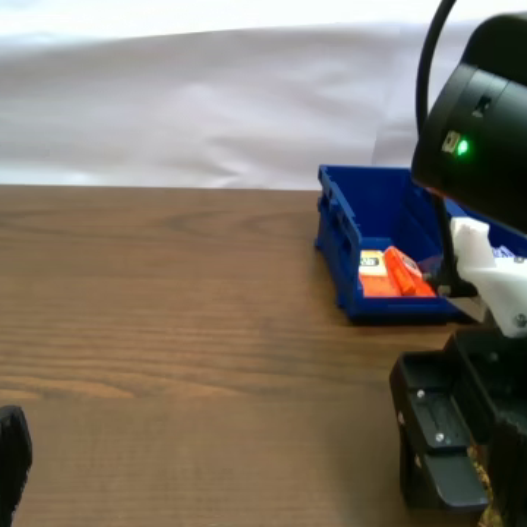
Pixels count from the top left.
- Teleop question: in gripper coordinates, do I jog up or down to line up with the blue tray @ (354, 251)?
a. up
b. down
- b
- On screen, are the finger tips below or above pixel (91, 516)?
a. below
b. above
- b
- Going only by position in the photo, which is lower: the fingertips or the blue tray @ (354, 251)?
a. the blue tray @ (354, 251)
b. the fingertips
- b
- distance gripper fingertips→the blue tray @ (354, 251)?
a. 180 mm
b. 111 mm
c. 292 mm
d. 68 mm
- c
